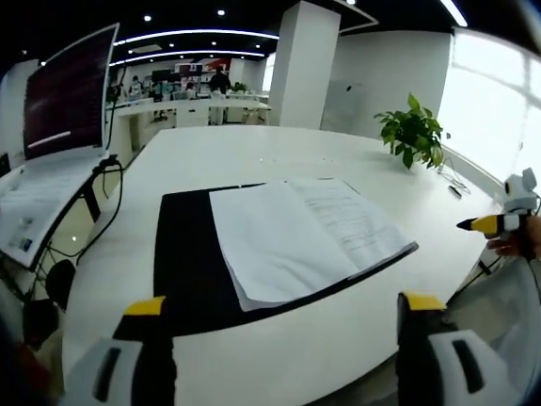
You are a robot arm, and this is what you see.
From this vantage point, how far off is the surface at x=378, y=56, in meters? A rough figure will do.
Maybe 2.27 m.
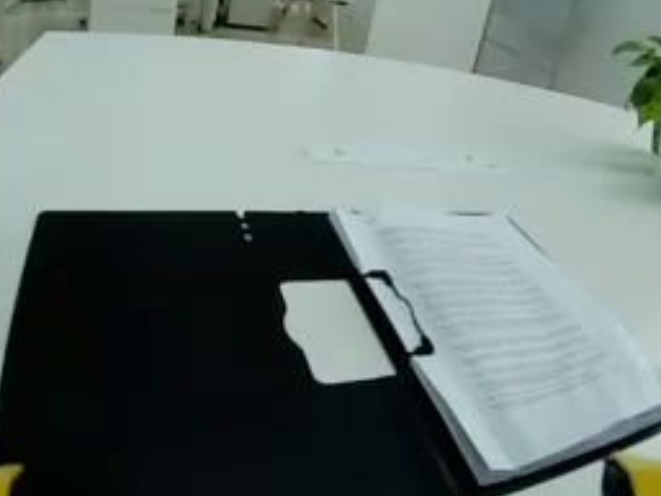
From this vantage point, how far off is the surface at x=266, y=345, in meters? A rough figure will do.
Maybe 0.36 m.
